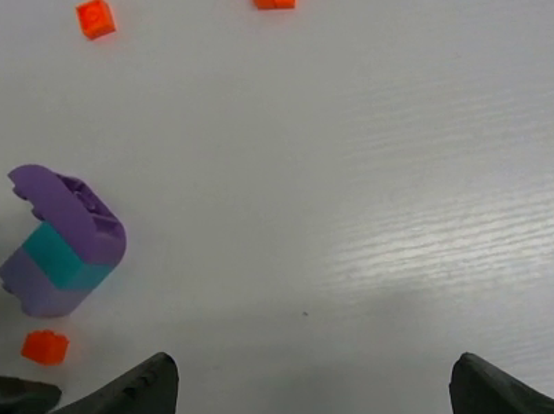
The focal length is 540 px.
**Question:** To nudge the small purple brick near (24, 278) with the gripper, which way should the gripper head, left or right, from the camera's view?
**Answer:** left

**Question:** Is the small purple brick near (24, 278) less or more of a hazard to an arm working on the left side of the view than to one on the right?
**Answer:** more

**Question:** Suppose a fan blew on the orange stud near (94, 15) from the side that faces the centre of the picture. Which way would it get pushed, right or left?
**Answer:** left

